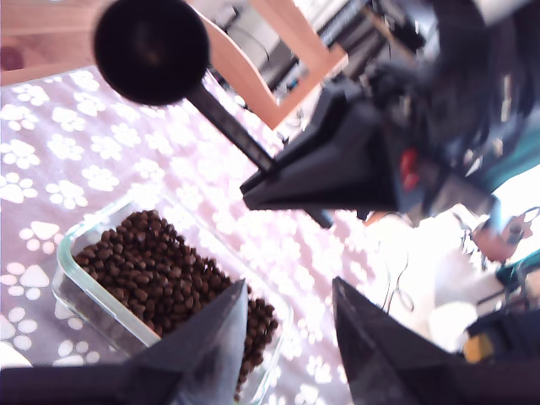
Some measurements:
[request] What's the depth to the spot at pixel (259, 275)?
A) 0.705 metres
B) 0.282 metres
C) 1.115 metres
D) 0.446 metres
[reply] D
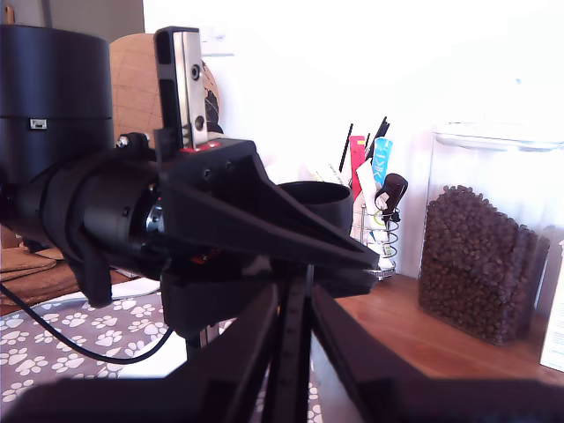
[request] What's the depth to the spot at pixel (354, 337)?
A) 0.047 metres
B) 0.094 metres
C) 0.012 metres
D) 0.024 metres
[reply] B
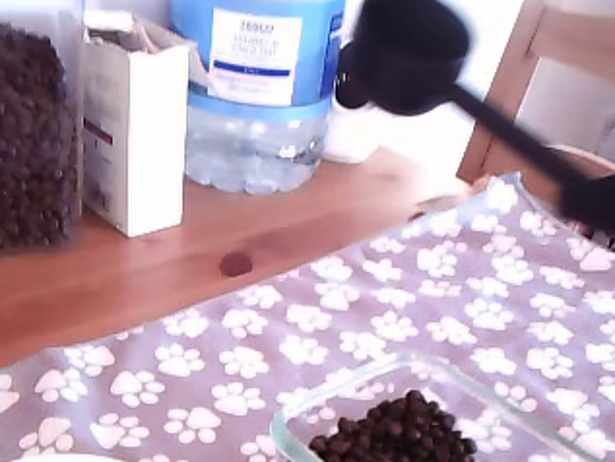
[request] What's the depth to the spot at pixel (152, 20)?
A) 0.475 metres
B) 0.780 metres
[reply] B
